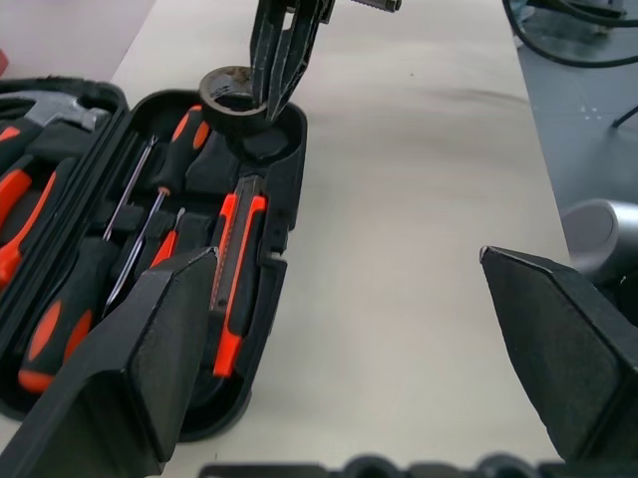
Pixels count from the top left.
Q1. Depth check: is the spot at column 195, row 172 in front of the spot at column 6, row 413 from the camera's point of view? True or false?
A1. False.

Q2. quick check: the spot at column 501, row 48 or the spot at column 285, row 194 closer to cam?
A2. Between the spot at column 285, row 194 and the spot at column 501, row 48, the nearer to the camera turns out to be the spot at column 285, row 194.

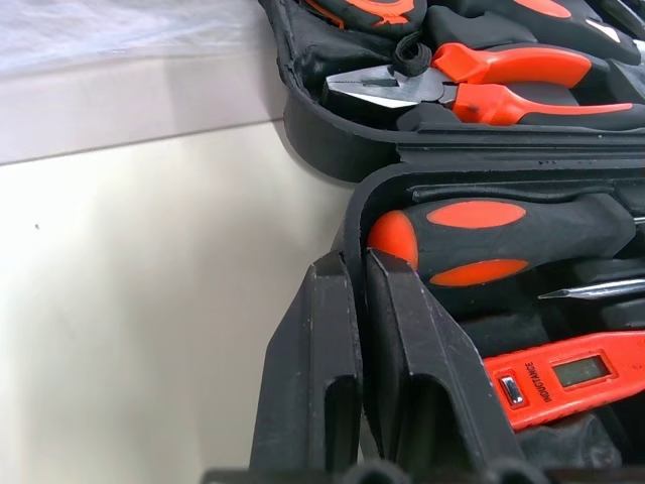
Q3. Depth check: is the spot at column 22, row 142 in front of the spot at column 62, row 46 from the camera's point of view? True or false?
A3. True.

Q4. quick check: the spot at column 394, row 327 or the spot at column 242, row 311 closer to cam?
A4. Between the spot at column 242, row 311 and the spot at column 394, row 327, the nearer to the camera turns out to be the spot at column 394, row 327.

